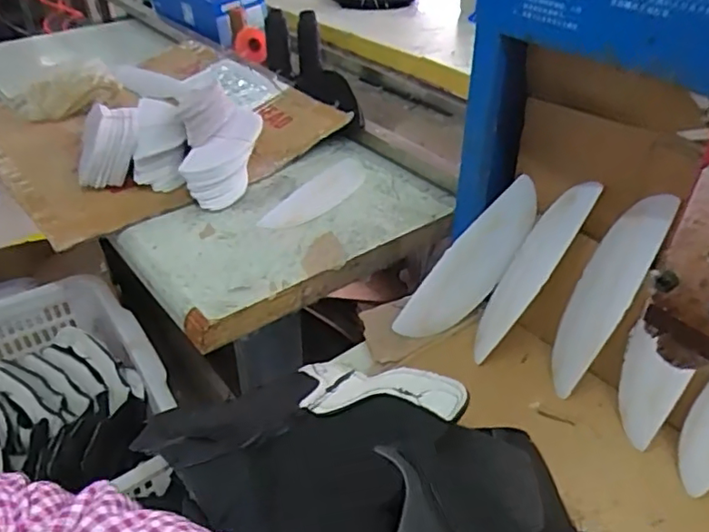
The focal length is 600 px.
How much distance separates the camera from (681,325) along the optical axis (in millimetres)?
253

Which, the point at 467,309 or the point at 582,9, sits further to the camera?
the point at 467,309

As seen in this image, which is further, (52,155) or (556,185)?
(52,155)

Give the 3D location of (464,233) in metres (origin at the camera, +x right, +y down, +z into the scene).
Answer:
(0.122, -0.036, 0.673)

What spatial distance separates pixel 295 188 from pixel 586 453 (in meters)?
0.519

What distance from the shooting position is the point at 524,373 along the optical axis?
647 millimetres

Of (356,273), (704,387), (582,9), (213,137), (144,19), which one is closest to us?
(582,9)

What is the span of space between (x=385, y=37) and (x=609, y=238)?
0.949 metres

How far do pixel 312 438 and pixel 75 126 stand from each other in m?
0.767

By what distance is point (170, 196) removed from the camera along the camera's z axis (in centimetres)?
84.5

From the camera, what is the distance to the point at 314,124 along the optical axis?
98.2 centimetres

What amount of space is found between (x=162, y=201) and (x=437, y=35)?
72.7 cm

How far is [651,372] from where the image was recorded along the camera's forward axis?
581 mm

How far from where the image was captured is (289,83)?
3.590ft

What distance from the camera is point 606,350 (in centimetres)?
61.2

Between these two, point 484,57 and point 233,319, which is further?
point 233,319

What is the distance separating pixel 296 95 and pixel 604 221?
2.015ft

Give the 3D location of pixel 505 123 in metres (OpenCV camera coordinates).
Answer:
(0.157, -0.149, 0.630)

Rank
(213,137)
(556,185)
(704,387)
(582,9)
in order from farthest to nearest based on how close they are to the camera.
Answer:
(213,137) > (556,185) > (704,387) > (582,9)

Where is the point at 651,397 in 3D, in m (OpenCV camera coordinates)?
(0.281, 0.124, 0.573)

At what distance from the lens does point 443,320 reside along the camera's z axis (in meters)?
0.704

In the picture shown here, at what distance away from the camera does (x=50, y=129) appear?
1.045 m

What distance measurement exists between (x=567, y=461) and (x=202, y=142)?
24.85 inches
